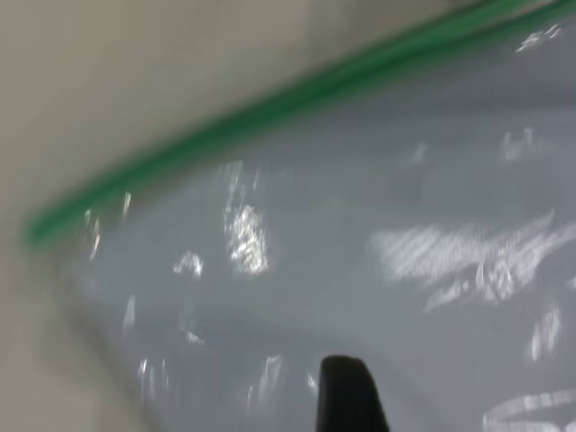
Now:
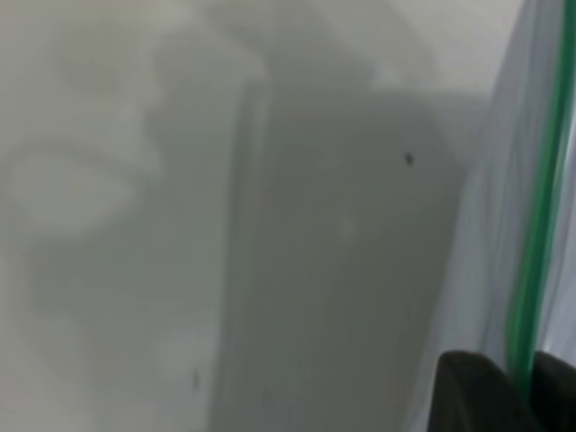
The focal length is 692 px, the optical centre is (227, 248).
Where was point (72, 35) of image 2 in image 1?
out of view
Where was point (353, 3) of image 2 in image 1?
out of view
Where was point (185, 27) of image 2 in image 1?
out of view
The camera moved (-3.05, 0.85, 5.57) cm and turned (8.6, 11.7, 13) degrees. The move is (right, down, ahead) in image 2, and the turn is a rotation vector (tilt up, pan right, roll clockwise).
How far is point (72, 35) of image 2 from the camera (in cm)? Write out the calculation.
In image 1: out of view, so can't triangulate
Estimated depth ≈ 29.6 cm
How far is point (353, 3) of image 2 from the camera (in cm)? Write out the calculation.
In image 1: out of view, so can't triangulate
Estimated depth ≈ 34.0 cm
